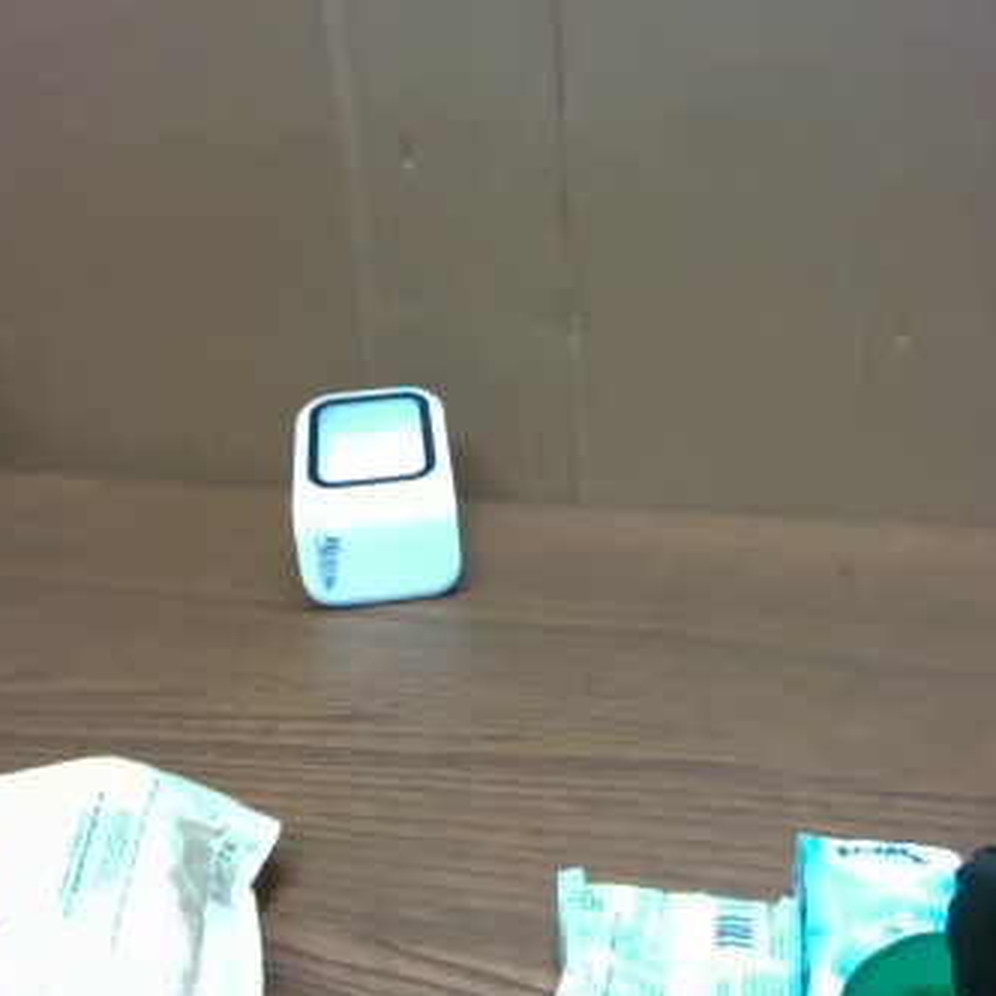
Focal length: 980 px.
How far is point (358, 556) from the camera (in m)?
0.533
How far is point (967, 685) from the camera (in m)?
0.433
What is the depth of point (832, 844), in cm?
31.4
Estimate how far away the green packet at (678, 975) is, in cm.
28.1
